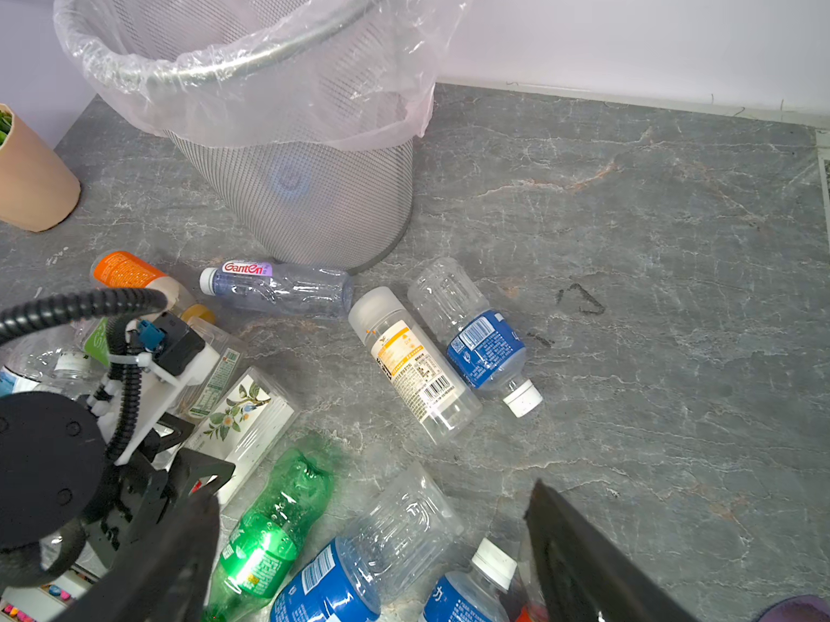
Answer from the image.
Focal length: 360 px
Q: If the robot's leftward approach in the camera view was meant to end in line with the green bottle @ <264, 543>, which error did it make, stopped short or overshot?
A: stopped short
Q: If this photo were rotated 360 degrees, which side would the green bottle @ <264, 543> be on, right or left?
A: left
